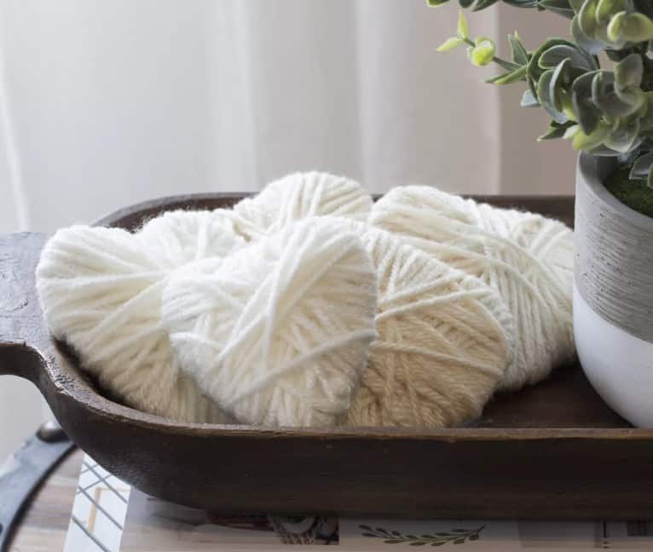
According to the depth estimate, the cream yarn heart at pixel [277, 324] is 73 cm from the camera.
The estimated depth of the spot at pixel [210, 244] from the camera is 82 cm.
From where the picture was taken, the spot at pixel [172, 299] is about 76 cm away.
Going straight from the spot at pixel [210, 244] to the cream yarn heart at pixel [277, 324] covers 10 cm.
